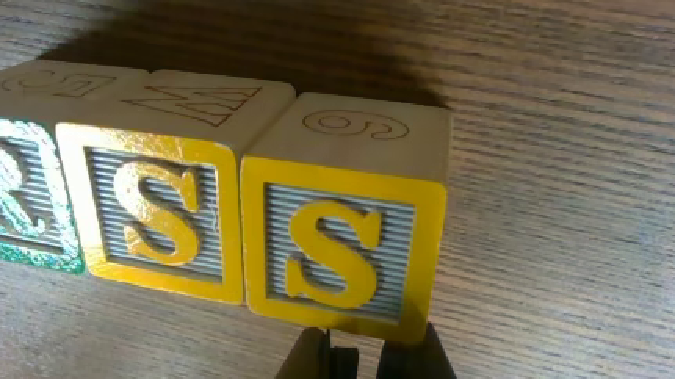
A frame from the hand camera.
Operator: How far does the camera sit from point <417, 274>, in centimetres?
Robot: 7.8 centimetres
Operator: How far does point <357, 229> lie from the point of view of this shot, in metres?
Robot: 0.076 metres
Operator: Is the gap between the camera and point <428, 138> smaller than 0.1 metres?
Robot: yes
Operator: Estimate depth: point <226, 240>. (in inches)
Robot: 3.3 inches
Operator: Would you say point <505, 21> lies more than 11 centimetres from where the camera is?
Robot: no
